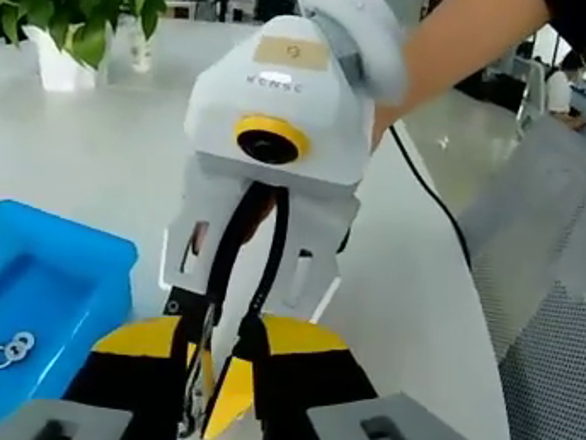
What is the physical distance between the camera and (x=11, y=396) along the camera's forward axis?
0.142 metres

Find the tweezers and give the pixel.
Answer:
(195, 360)

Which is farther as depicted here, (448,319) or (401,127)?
(401,127)

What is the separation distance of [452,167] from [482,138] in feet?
3.858

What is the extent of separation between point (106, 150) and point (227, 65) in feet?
1.112

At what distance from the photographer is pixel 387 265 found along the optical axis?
1.040 feet

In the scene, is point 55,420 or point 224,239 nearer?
point 55,420

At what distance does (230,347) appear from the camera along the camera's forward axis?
8.78 inches

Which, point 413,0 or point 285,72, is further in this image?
point 413,0

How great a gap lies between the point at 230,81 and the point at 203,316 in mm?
101

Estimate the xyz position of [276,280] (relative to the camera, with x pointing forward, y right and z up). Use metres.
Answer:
(0.158, -0.007, -0.027)

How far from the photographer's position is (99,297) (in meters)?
0.172

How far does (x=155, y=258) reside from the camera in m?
0.270

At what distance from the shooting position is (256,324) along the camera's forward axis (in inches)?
4.14

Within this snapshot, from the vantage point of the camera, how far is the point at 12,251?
213 millimetres

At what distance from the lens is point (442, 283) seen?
1.004ft

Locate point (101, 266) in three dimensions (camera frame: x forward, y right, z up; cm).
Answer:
(21.3, -12.3, -3.5)

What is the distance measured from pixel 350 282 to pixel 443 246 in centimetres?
12.6
